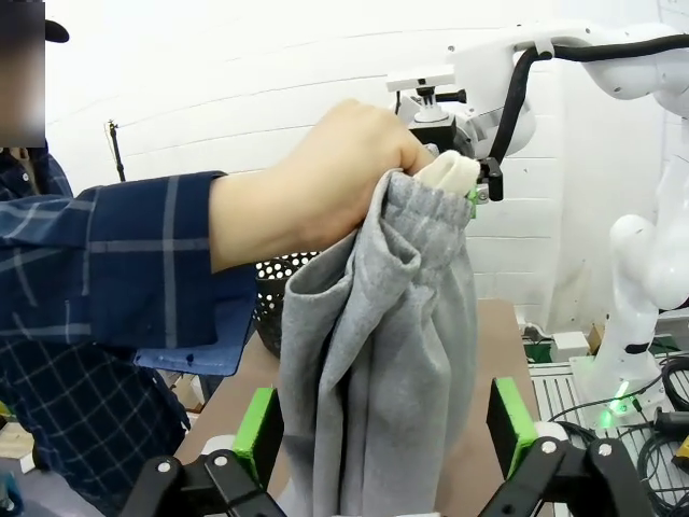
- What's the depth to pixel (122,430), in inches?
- I'd estimate 20.4 in.
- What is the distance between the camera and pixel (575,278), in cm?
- Somewhere near 166.9 cm.
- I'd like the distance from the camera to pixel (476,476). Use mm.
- 470 mm, roughly.
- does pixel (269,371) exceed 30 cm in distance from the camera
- Yep.
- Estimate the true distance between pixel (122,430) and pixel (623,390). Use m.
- 0.945 m or so.
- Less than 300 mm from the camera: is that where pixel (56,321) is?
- Yep.
